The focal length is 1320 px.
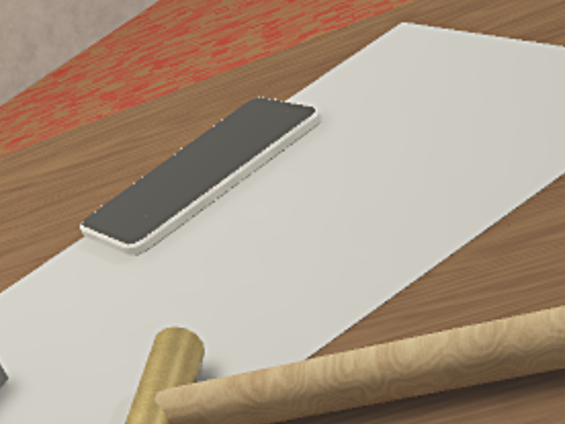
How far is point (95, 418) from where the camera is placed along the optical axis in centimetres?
66.4

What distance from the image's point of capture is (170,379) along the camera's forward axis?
24.62 inches

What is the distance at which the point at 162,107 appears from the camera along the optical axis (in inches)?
39.00

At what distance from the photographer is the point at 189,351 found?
2.126 ft

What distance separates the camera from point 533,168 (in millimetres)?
715
